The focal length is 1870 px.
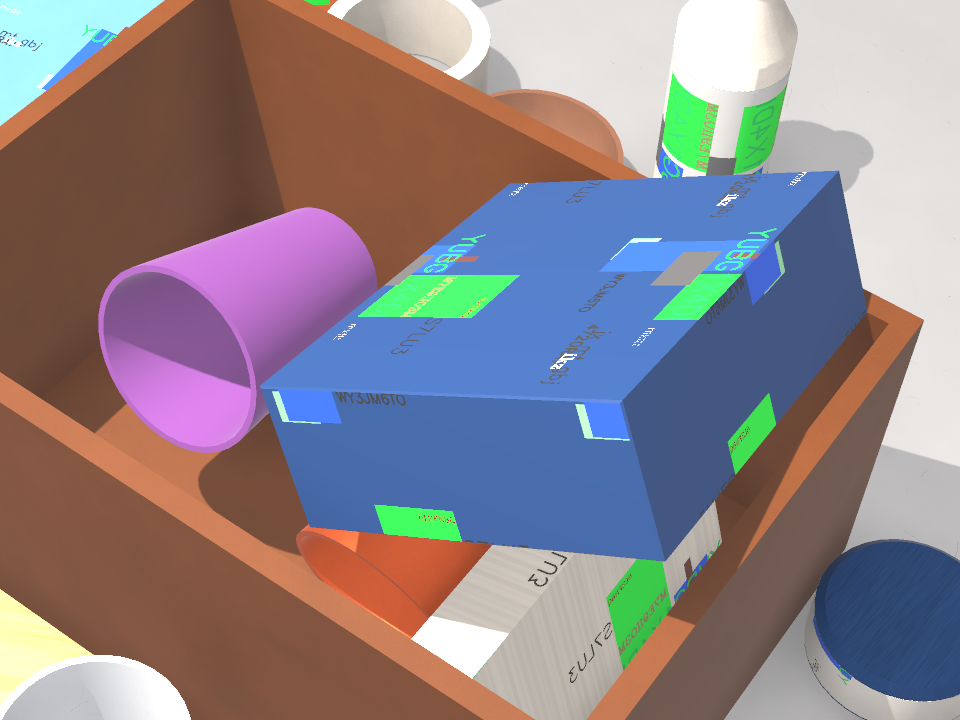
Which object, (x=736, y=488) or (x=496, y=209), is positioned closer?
(x=496, y=209)

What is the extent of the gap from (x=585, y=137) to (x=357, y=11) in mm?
153

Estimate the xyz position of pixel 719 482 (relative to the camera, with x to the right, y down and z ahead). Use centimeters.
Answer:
(8.6, 4.4, 67.3)

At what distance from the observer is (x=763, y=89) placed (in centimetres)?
96.9

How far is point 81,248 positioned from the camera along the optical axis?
0.904 metres

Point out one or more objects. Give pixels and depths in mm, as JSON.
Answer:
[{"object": "box", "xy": [574, 363], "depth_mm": 652}]

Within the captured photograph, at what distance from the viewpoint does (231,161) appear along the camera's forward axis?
983 mm

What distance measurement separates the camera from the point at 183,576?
72.8cm

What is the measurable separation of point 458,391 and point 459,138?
23.6 centimetres

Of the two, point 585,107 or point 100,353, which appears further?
point 585,107

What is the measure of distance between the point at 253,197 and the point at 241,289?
221mm

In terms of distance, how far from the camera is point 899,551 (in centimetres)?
86.4

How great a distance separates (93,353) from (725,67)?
14.00 inches

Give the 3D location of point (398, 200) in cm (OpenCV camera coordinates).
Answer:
(-4.0, -7.9, 92.4)

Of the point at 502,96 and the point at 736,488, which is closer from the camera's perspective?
the point at 736,488

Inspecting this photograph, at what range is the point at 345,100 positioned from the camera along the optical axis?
2.946 ft

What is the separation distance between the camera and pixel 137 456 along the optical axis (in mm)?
918

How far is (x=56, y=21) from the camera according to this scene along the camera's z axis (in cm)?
109.7
